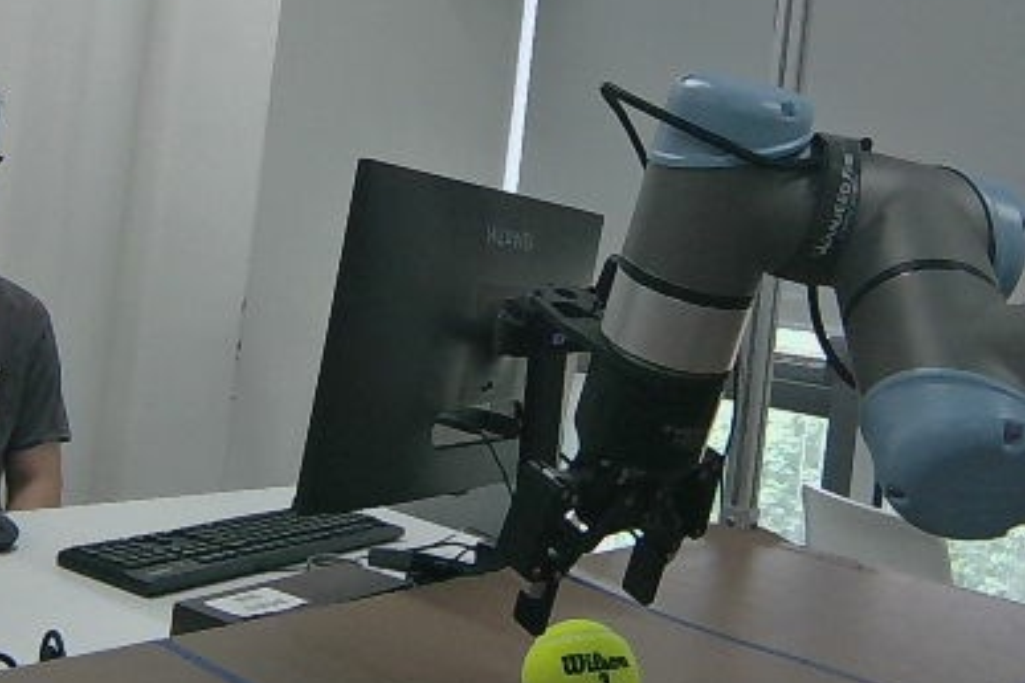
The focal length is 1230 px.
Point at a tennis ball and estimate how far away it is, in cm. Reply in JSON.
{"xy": [578, 668], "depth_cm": 70.0}
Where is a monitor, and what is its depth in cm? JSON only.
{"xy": [438, 247], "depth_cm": 116.1}
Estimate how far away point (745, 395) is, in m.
1.362
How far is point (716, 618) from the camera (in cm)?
100.2
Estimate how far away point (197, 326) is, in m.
2.447
